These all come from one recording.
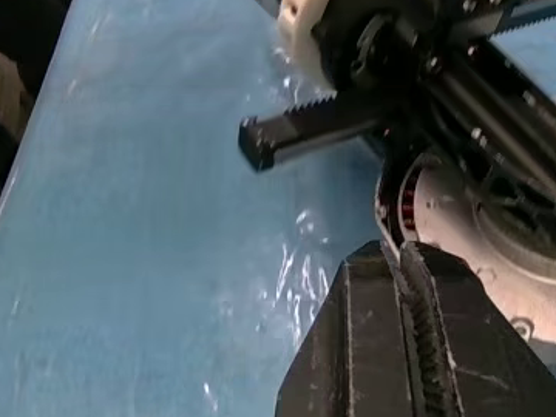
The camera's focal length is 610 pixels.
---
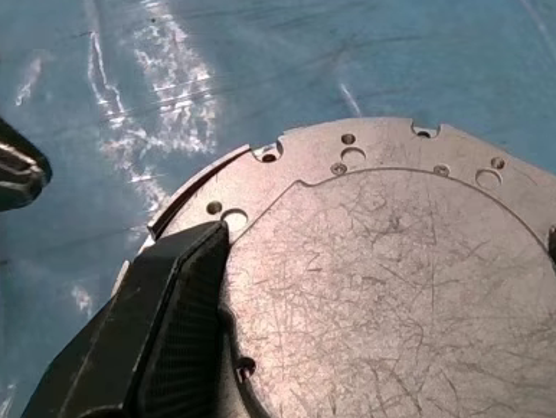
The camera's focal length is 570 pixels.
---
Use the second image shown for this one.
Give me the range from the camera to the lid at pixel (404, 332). 3.3 in from the camera.
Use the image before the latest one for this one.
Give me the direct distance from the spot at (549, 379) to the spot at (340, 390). Around 0.9 in, point to point.
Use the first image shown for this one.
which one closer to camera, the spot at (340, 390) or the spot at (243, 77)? That would be the spot at (340, 390).
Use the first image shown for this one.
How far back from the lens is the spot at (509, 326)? 2.8 in from the camera.
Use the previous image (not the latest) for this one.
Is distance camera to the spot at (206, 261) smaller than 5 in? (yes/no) no
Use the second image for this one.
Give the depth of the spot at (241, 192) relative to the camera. It's 4.3 in away.
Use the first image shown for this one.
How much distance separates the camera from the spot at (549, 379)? I'd estimate 2.6 in.
